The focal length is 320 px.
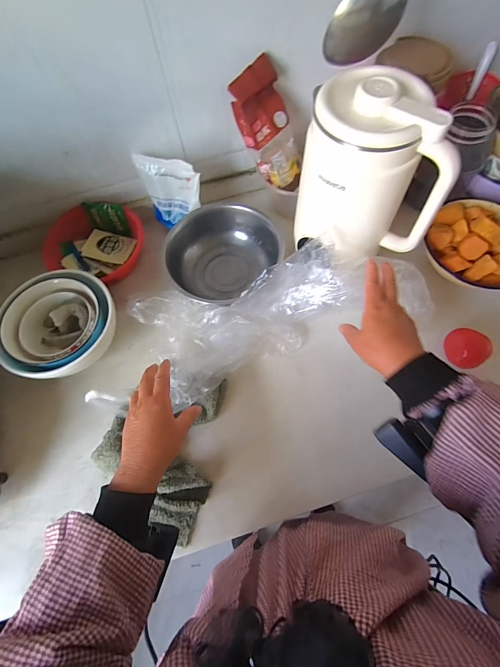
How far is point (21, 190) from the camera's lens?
1.748 feet

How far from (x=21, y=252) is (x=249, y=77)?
53.2cm

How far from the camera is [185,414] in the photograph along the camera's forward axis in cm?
41.1

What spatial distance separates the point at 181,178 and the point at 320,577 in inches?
22.46

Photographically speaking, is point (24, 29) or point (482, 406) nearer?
point (482, 406)

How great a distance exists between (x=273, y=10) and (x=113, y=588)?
0.710m

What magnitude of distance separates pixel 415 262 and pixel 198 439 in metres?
0.459

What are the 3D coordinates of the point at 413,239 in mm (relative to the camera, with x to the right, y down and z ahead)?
(231, -134, 458)

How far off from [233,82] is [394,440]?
0.519m

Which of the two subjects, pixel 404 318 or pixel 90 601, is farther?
pixel 404 318

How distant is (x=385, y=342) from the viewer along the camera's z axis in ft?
1.151

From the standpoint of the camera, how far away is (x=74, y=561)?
0.276 m

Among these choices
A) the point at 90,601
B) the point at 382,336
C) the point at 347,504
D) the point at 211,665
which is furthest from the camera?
the point at 347,504

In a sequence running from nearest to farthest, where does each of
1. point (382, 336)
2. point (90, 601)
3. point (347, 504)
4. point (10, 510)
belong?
1. point (90, 601)
2. point (382, 336)
3. point (10, 510)
4. point (347, 504)

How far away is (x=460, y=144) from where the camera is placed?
0.512 m

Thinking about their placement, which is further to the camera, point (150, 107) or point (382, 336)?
point (150, 107)

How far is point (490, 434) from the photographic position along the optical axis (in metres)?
0.258

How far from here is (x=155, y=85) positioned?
0.473 metres

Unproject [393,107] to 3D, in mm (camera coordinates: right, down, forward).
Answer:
(154, -242, 346)

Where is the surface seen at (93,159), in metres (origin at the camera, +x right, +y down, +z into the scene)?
(-0.262, -0.292, 0.543)

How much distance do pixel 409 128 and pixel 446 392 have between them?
0.276m

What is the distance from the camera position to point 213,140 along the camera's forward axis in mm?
569

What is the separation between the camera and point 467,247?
1.663 feet
